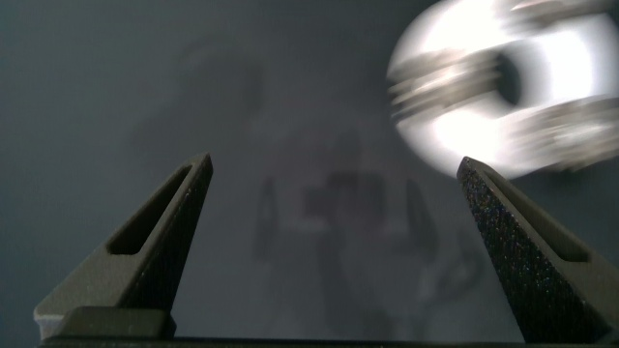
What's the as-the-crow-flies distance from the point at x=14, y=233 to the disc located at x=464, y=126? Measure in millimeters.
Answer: About 351 mm apart.
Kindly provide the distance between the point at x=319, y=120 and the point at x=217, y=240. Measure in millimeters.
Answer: Roughly 119 mm in a straight line.
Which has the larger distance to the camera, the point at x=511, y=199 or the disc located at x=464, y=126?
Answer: The disc located at x=464, y=126 is deeper.
